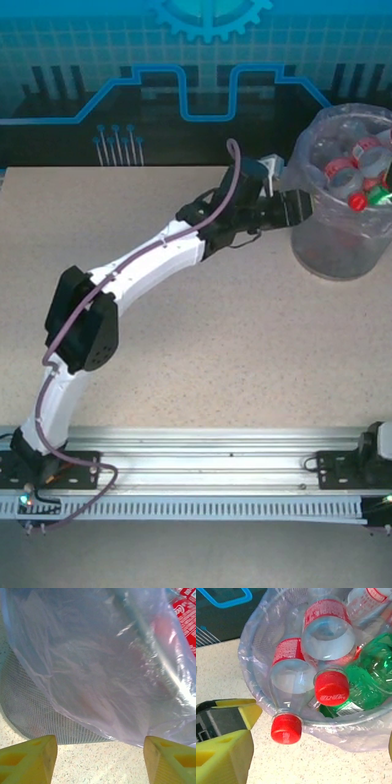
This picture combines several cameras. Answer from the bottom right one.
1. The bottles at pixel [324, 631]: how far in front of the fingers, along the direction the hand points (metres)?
0.140
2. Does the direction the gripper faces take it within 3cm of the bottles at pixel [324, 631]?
Yes.
